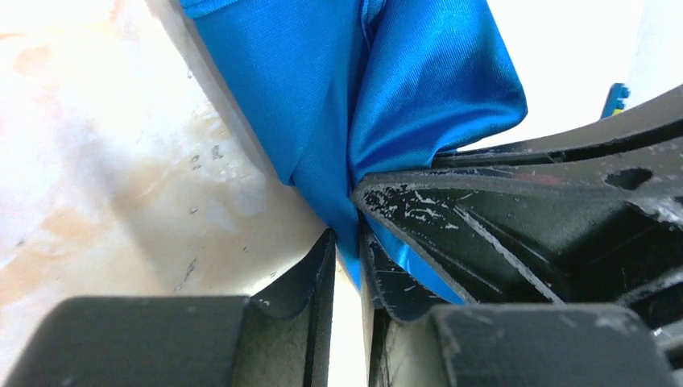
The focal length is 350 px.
Q: What's the depth of the napkin at pixel (322, 97) in this frame? (Unit: cm) No need to be exact.
A: 11 centimeters
Q: For this photo, is the surface at (116, 198) or the surface at (471, 216) closer to the camera?
A: The surface at (116, 198)
Q: The surface at (535, 181) or the surface at (300, 186), which one's closer?
A: The surface at (535, 181)
Q: Distance of the surface at (93, 245) from the lens? (Unit: cm) No need to be exact.
A: 9 centimeters
